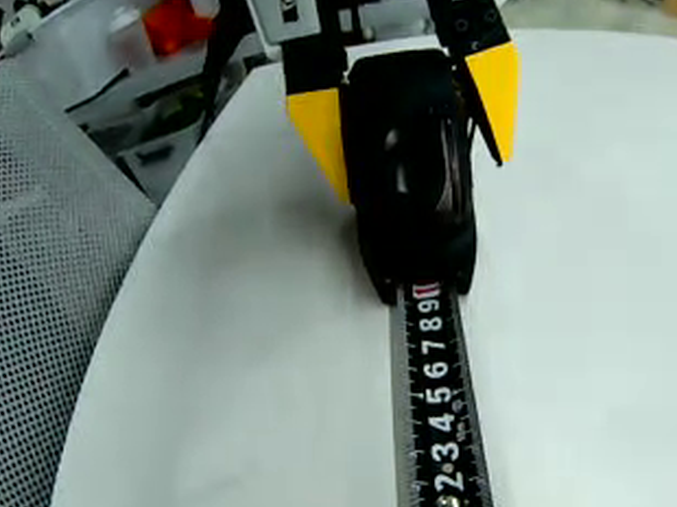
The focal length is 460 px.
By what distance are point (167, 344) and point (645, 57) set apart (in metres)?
0.48

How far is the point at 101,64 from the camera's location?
0.99 metres

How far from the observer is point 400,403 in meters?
0.15

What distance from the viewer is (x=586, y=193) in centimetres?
21.4

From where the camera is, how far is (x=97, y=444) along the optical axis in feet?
0.56

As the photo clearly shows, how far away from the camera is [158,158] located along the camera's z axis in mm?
1434

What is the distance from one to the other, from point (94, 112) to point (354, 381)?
1188 mm

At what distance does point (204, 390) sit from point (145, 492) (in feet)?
0.16

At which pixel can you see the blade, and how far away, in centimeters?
(437, 442), 12.7 centimeters

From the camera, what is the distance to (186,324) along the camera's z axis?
8.24 inches

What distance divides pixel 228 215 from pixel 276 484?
167 mm

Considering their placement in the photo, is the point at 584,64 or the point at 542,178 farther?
the point at 584,64

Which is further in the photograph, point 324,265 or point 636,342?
point 324,265

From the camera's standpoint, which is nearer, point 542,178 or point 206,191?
point 542,178

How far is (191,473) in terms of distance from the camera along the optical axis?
15.0cm

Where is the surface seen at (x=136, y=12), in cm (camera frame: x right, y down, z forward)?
(-53.0, -58.7, 95.6)

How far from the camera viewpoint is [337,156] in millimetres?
181

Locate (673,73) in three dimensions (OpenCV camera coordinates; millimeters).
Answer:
(300, -184, 329)

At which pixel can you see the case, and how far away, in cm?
[409, 204], 16.1 cm
